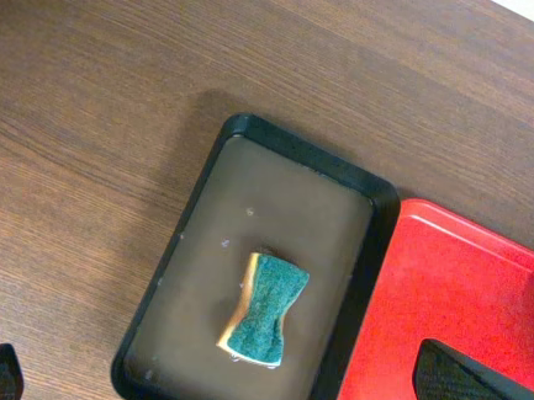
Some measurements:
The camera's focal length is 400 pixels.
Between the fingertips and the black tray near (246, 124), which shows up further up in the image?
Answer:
the black tray near (246, 124)
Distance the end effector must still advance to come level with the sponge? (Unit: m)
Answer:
~0.233 m
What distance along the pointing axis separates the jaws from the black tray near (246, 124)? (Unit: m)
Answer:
~0.323 m
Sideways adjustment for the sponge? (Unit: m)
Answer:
right: 0.050 m
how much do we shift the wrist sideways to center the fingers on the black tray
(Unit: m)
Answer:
right: 0.025 m
